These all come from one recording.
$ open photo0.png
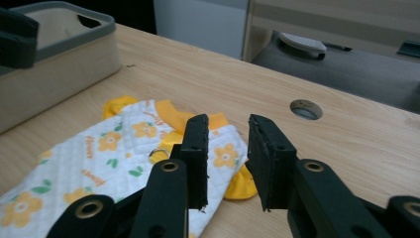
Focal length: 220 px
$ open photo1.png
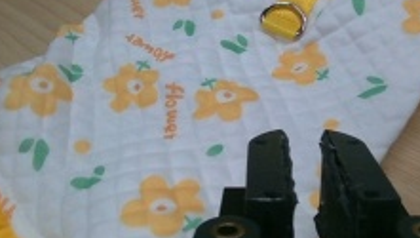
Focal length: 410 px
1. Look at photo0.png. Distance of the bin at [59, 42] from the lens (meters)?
0.289 metres
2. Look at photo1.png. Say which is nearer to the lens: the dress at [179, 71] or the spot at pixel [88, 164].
the spot at pixel [88, 164]
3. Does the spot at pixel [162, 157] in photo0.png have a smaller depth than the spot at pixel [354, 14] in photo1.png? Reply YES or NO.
NO
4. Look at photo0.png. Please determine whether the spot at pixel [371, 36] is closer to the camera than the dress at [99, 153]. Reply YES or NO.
NO
